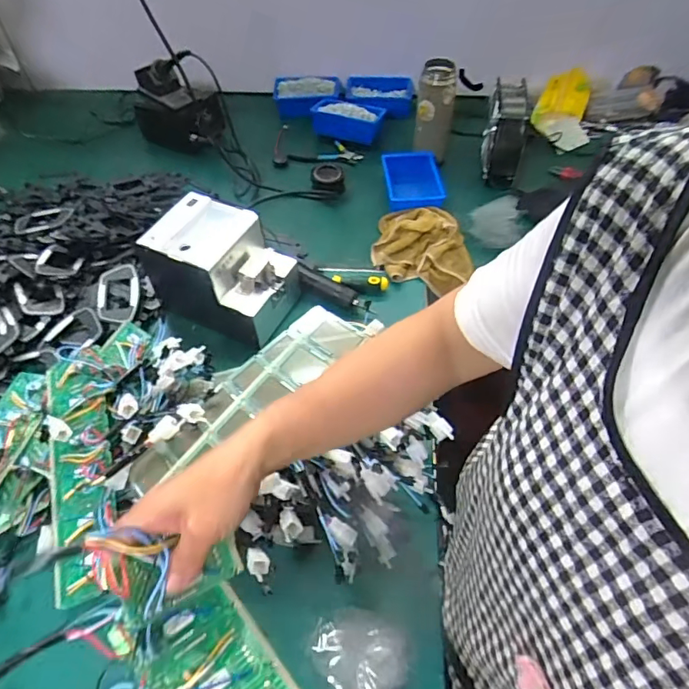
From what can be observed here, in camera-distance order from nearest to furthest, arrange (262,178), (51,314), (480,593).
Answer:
(480,593), (51,314), (262,178)

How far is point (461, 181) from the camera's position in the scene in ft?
3.431

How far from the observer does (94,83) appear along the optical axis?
5.114ft

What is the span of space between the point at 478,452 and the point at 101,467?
16.39 inches

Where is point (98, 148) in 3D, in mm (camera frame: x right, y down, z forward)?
(-528, -420, 1073)

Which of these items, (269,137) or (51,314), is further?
(269,137)

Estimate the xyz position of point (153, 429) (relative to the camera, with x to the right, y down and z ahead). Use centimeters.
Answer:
(-21.3, 9.5, 55.6)

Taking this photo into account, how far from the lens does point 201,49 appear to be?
149.0 cm

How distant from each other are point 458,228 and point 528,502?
0.628 metres

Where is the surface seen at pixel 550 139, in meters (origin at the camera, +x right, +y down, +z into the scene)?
(0.420, -0.418, 1.020)

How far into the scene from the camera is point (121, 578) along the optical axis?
31.8cm

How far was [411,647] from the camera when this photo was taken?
0.510 meters

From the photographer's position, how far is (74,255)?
0.824m

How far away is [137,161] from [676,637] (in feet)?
3.726

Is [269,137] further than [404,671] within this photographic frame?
Yes

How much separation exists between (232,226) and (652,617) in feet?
2.062

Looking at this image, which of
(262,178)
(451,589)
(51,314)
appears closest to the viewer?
(451,589)

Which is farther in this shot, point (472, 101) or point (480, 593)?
point (472, 101)

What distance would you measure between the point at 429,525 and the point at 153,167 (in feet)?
2.899

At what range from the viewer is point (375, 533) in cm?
54.9

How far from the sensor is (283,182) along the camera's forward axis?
964 mm

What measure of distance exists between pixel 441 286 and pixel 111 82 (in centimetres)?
135.5

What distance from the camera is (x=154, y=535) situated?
0.325 metres
